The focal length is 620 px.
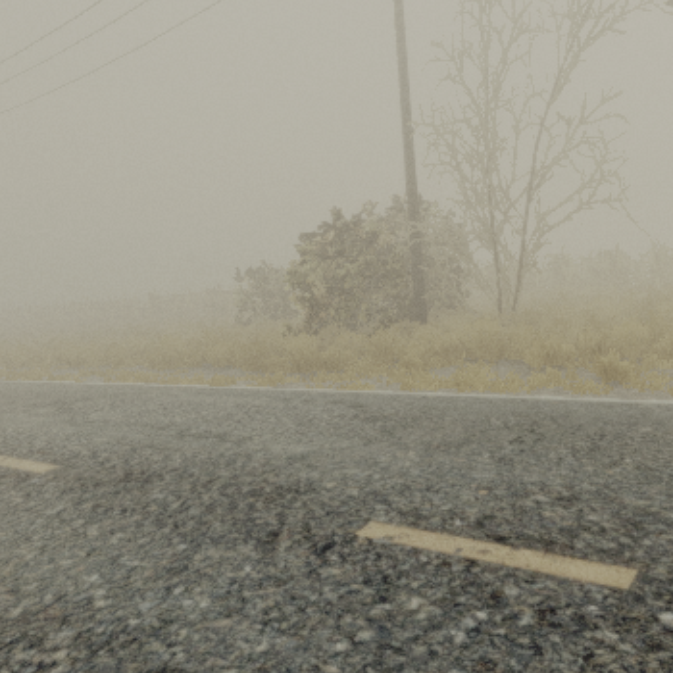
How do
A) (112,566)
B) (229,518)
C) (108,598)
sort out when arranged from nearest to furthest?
(108,598)
(112,566)
(229,518)

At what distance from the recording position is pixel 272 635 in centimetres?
276

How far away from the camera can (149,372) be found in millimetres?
14317

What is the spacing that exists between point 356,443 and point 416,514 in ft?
5.75

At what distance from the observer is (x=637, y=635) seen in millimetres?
2291

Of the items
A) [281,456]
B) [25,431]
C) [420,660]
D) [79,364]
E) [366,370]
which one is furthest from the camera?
[79,364]

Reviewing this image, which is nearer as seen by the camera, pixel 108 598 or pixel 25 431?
pixel 108 598

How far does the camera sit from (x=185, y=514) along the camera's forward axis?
4314 mm

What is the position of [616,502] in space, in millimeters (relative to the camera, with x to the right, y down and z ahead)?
(1614, 947, 3438)

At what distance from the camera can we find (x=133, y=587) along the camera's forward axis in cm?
342

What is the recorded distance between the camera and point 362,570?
3.17 metres

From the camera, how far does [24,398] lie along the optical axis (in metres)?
10.8

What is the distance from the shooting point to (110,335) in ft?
76.1

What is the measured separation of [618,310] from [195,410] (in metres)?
9.23

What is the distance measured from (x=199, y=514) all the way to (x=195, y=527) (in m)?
0.22

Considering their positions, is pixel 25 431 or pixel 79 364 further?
pixel 79 364

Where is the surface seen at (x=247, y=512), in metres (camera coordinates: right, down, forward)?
(-0.53, 1.10, 4.17)

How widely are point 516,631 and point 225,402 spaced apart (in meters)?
6.24

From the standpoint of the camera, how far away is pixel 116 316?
34434mm

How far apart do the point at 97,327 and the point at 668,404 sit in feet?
92.4

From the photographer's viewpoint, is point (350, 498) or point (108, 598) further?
point (350, 498)

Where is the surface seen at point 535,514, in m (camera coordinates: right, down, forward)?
(1.14, 0.99, 3.46)
